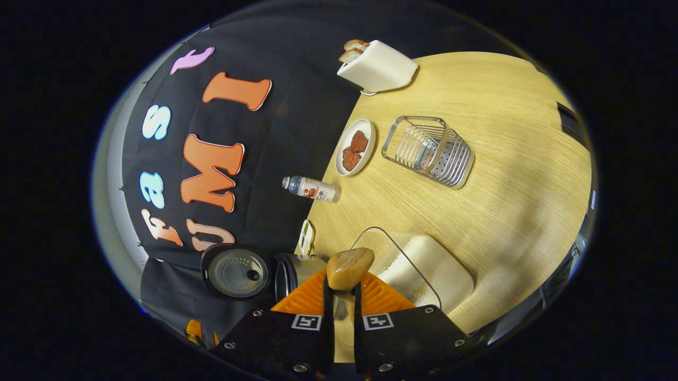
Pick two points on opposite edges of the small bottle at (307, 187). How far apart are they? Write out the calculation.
True size ≈ 19.3 cm
Opposite edges: (281, 181), (340, 196)
Size in pixels = sqrt((340 - 281)^2 + (196 - 181)^2) = 61 px
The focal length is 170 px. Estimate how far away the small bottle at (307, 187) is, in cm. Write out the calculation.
Distance from the camera = focal length * true size / size in pixels = 170 * 19.3 / 61 = 53.8 cm
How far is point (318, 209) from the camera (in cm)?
72.6
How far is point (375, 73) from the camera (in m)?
0.304
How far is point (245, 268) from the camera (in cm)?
39.9
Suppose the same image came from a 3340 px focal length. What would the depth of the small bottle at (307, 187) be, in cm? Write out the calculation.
Distance from the camera = focal length * true size / size in pixels = 3340 * 19.3 / 61 = 1056.8 cm
